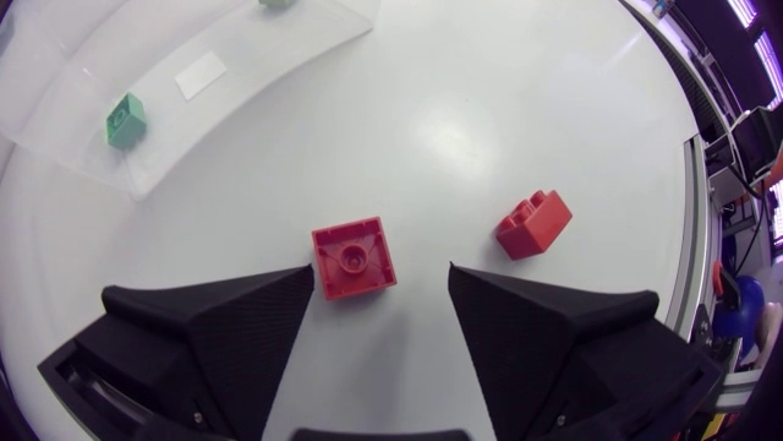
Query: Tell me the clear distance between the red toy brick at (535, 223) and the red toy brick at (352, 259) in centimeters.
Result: 6.1
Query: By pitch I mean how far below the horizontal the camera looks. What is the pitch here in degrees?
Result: 75
